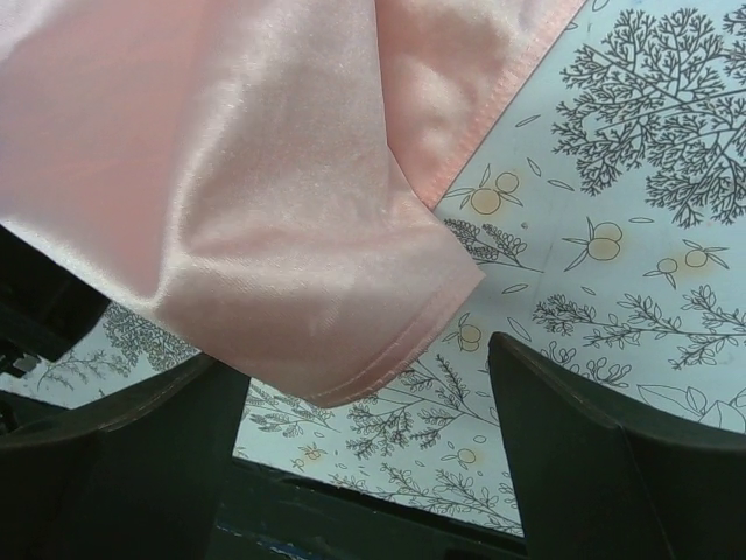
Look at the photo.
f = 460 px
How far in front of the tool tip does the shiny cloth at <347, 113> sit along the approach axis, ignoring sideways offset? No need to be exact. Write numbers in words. three inches
